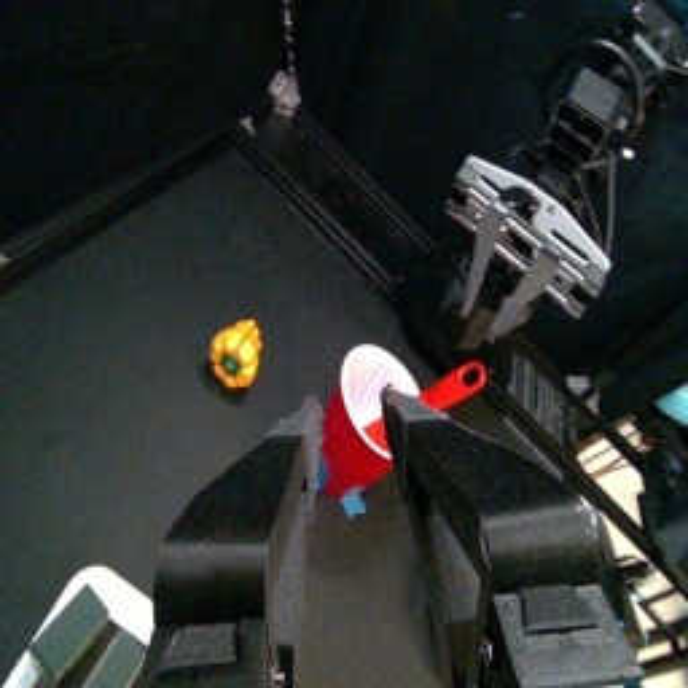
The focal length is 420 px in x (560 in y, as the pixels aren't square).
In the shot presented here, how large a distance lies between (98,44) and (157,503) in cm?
33.0

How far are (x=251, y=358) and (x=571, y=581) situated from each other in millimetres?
411

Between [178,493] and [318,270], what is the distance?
0.339 metres

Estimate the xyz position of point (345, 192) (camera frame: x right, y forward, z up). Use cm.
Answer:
(0.1, 82.1, 22.8)

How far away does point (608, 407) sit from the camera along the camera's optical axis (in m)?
0.848

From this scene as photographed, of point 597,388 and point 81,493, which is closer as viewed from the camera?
point 81,493

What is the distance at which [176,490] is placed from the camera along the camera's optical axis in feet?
1.299

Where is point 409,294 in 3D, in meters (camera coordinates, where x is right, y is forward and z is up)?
(0.107, 0.698, 0.066)

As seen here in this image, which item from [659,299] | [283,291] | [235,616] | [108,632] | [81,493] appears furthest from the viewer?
[659,299]

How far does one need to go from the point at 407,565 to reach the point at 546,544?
44.6cm

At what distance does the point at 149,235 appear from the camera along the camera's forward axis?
0.520 metres

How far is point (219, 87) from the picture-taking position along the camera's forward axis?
24.44 inches

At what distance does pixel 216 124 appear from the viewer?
2.187ft

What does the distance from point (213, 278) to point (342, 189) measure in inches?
14.27

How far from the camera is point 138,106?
48.7cm

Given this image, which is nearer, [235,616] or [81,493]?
[235,616]

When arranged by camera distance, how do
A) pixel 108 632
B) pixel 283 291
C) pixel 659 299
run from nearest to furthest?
pixel 108 632 < pixel 283 291 < pixel 659 299

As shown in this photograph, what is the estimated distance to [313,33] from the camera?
798 mm

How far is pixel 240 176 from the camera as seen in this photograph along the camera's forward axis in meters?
0.661

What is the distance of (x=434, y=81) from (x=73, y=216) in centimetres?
59.6

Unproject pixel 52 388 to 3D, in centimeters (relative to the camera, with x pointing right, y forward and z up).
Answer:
(-26.9, 38.4, -2.8)

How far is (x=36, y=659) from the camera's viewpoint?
240 mm

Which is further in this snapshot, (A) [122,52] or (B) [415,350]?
(B) [415,350]
